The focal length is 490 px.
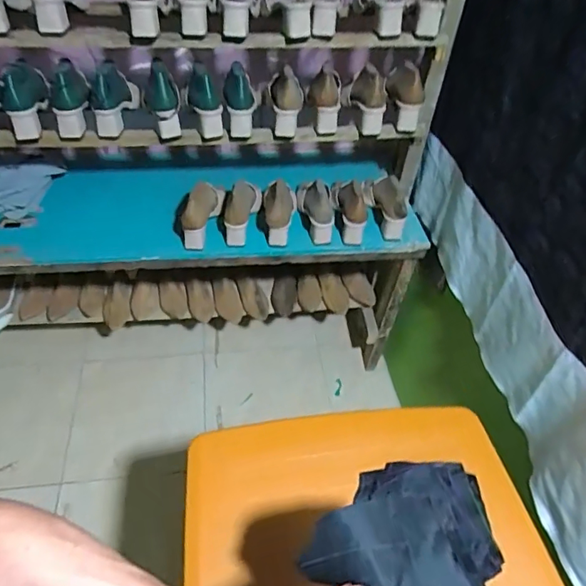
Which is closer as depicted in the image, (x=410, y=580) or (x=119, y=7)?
(x=410, y=580)

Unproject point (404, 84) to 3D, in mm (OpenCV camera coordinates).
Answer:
(255, -481, 1110)

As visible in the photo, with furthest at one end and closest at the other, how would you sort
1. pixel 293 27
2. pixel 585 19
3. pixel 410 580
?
1. pixel 293 27
2. pixel 585 19
3. pixel 410 580

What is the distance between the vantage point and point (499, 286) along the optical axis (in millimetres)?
990

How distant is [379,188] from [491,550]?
86.5 cm

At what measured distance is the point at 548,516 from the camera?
82.2 cm

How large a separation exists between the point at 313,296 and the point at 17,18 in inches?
41.66

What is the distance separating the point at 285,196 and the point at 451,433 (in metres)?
0.665

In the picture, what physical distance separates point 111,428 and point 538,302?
1.313 metres

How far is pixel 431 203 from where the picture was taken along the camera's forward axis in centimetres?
134.9

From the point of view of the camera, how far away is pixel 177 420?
1617 mm

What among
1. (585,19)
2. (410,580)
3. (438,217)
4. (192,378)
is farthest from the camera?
(192,378)

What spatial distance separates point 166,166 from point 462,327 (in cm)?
100.2

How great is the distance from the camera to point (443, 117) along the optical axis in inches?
48.74

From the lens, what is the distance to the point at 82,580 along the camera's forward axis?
0.357 m

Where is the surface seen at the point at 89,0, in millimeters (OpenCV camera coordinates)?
(-437, -627, 1006)

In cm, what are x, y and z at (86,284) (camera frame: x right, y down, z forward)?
(-65.2, -2.8, 153.0)

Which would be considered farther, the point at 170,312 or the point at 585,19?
the point at 170,312

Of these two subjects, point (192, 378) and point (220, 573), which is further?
point (192, 378)

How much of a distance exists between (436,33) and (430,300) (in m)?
0.763

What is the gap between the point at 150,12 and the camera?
0.862 m

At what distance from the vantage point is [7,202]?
1.213m

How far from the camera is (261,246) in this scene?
1205 mm
